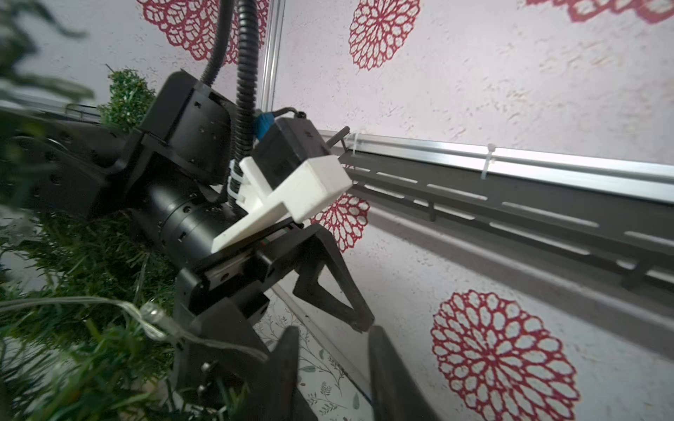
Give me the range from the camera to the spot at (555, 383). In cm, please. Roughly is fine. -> Roughly 28 centimetres.
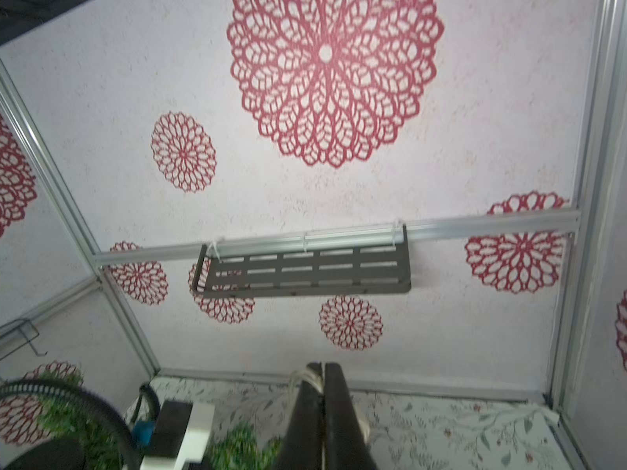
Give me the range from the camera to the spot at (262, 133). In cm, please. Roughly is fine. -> Roughly 55 centimetres.
